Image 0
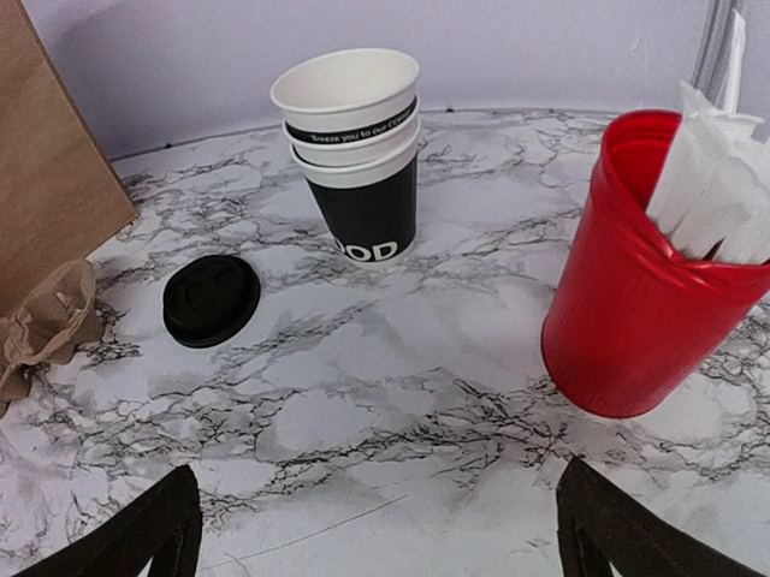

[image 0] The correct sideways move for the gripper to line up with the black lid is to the left.
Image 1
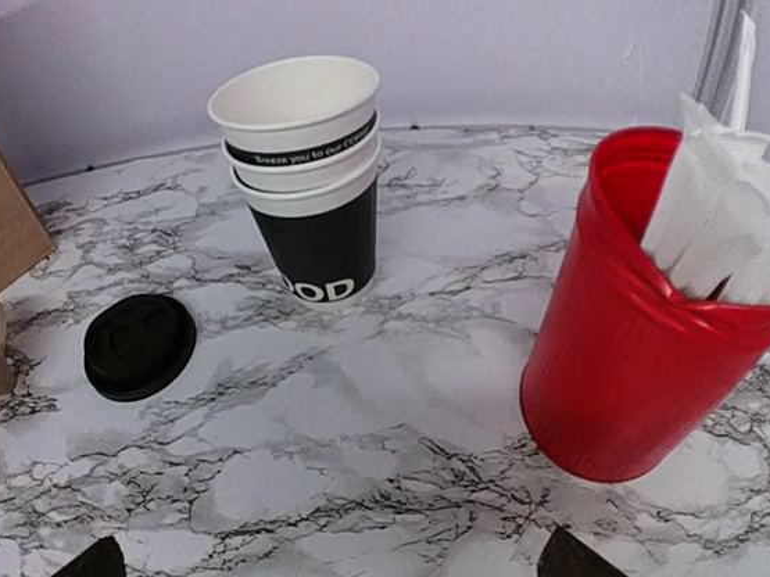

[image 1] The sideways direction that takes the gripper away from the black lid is right.
